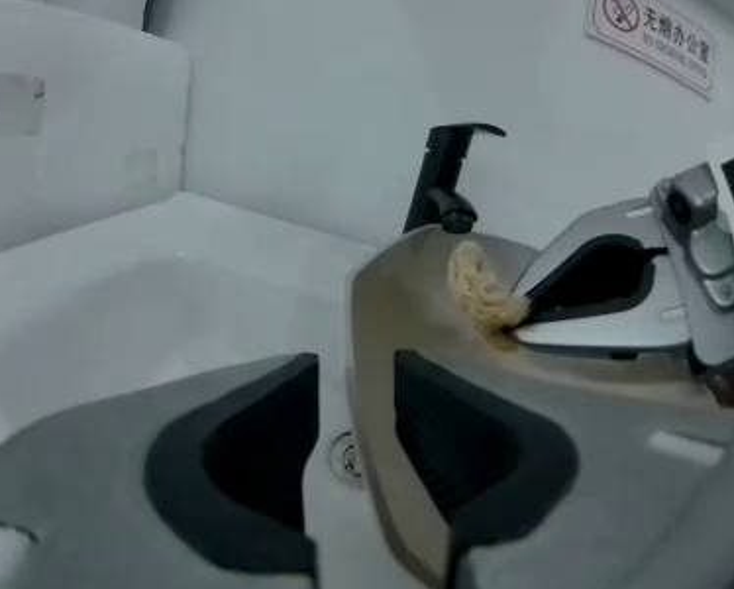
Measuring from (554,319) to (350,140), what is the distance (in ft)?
1.047

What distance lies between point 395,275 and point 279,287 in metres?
0.148

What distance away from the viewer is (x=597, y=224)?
153mm

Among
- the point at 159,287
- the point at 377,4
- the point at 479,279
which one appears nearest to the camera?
the point at 479,279

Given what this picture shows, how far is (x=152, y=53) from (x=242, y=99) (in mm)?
143

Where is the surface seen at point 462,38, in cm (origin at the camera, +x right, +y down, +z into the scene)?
(12.6, -31.2, 27.2)

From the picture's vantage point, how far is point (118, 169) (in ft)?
0.946

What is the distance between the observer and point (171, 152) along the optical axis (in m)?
0.361

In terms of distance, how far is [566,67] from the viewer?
10.62 inches

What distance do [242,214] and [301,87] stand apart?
0.646 feet

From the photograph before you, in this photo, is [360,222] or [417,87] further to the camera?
[360,222]

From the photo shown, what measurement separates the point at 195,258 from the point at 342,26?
0.343m

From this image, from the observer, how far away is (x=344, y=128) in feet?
1.131

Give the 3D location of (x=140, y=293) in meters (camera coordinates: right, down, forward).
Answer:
(-0.192, 0.009, 0.221)

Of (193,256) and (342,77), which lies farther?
(342,77)

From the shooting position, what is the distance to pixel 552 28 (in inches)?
9.72

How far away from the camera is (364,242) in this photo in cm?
41.4

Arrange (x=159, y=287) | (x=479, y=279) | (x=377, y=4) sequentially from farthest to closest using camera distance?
(x=377, y=4) → (x=159, y=287) → (x=479, y=279)

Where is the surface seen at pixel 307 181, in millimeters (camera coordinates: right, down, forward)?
(-84, -154, 385)

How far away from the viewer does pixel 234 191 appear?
1.331 ft

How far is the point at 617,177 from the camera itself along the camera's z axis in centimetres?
32.6

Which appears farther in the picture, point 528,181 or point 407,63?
point 528,181

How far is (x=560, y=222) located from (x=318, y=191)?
0.345 m
